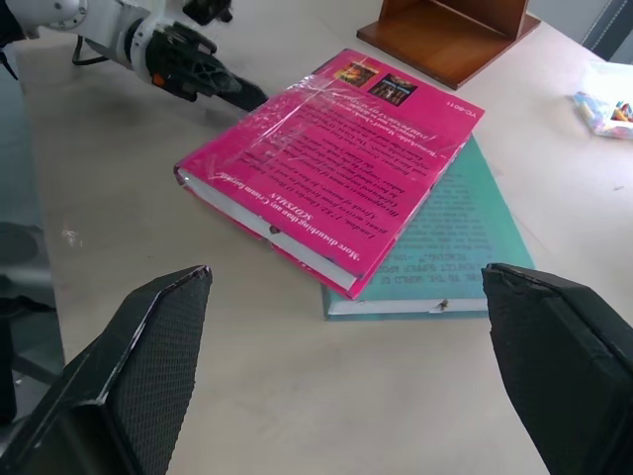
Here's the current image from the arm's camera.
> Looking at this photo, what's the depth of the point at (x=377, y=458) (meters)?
approximately 0.235 m
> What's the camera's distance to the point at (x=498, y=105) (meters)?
approximately 0.466 m
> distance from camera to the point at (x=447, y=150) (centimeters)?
approximately 32.4 cm
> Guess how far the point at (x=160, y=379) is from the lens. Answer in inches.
approximately 2.8 in
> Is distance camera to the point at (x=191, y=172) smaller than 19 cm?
no
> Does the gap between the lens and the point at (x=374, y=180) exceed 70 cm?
no
